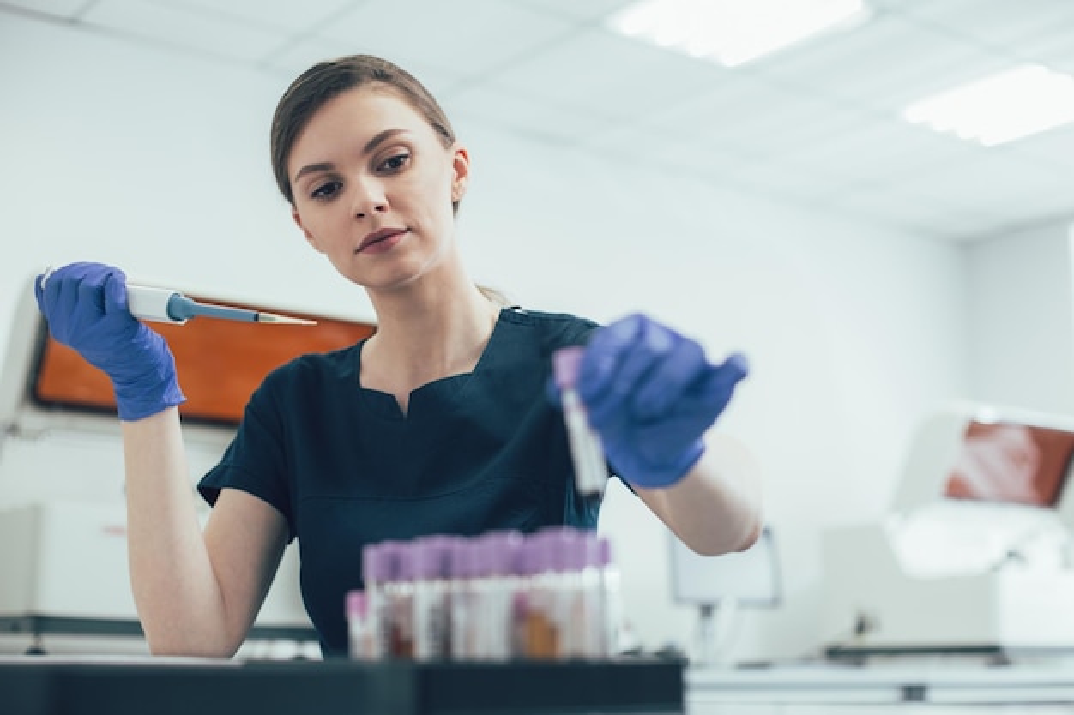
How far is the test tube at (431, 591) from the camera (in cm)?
74.3
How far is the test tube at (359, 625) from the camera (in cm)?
77.7
